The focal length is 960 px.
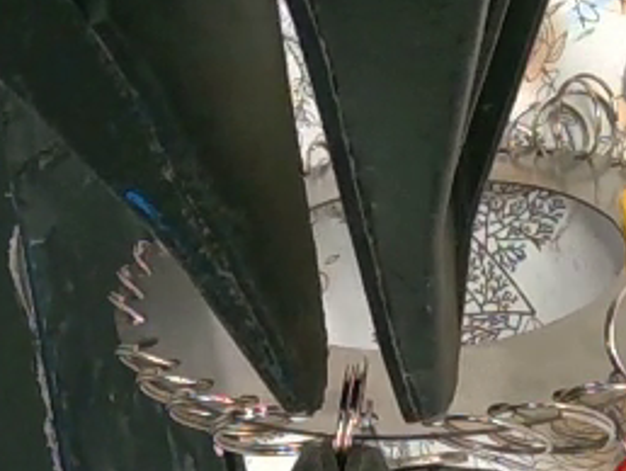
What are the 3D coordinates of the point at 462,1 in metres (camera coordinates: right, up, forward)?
(0.013, 0.020, 0.086)

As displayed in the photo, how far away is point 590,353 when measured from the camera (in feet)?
0.77

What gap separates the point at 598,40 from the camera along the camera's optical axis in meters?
0.27

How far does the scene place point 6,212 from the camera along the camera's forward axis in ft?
1.17

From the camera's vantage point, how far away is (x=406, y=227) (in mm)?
108

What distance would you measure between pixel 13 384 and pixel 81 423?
0.03 metres

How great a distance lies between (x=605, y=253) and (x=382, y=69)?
0.18 meters

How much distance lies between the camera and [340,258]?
0.28 metres

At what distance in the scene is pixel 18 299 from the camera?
345 mm

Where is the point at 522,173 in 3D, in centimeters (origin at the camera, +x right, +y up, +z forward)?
(5.9, 1.7, 26.9)

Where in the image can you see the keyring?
(566, 435)

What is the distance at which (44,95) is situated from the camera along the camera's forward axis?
101mm

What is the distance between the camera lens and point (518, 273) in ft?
0.86
